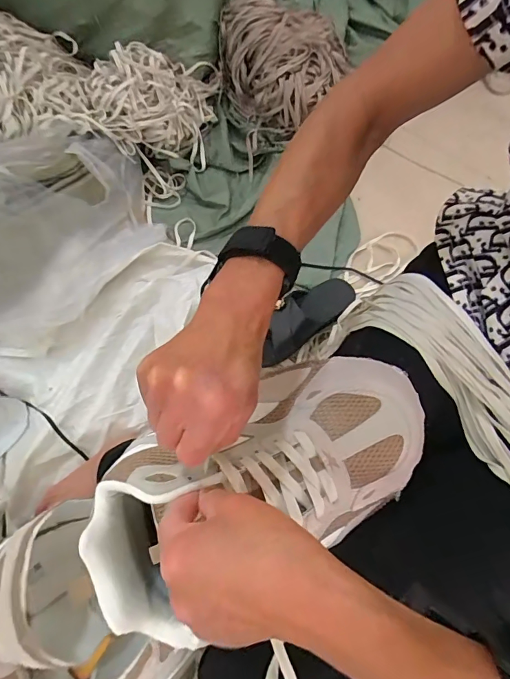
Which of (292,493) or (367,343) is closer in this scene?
(292,493)

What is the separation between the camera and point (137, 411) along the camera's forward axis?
0.692m

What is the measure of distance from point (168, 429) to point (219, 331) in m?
0.068

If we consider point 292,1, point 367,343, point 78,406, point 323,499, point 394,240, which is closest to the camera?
point 323,499

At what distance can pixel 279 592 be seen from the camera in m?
0.185

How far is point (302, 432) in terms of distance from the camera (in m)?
0.311

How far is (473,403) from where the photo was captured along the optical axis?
0.336m

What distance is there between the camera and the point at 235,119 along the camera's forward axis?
827 millimetres

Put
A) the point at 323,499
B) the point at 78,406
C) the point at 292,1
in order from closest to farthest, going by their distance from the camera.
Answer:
the point at 323,499, the point at 78,406, the point at 292,1

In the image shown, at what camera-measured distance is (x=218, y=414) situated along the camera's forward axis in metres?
0.232

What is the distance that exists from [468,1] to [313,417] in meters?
0.280

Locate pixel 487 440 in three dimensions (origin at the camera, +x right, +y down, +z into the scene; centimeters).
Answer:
(19.2, 8.3, 33.4)

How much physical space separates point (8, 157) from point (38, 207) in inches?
3.19

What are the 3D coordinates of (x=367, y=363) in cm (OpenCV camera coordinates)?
(9.4, 1.9, 33.8)

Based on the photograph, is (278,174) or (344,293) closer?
(278,174)

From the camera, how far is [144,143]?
30.91 inches

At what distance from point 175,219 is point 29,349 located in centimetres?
35.9

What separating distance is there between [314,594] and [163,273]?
2.227 feet

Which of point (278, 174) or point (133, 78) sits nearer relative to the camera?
point (278, 174)

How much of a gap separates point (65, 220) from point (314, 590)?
2.278 feet

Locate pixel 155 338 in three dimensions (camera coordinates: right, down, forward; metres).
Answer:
(-0.175, -0.003, 0.731)

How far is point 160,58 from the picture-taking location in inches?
29.75

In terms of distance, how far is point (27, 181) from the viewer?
2.074 ft
